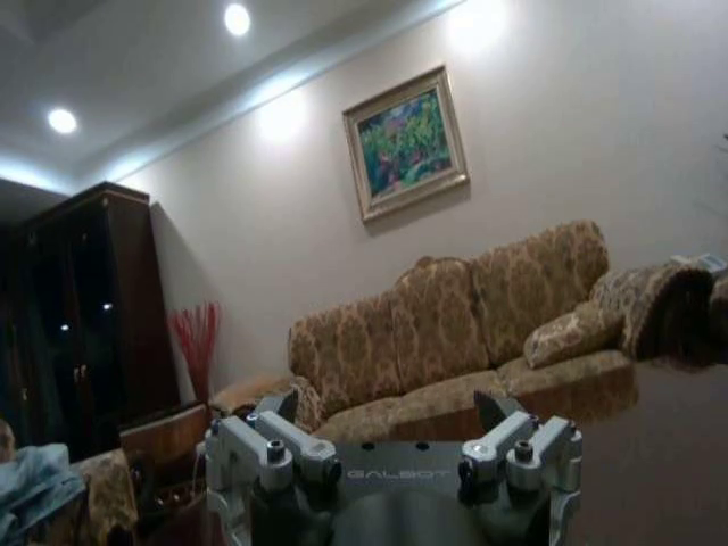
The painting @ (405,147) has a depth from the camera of 9 ft.
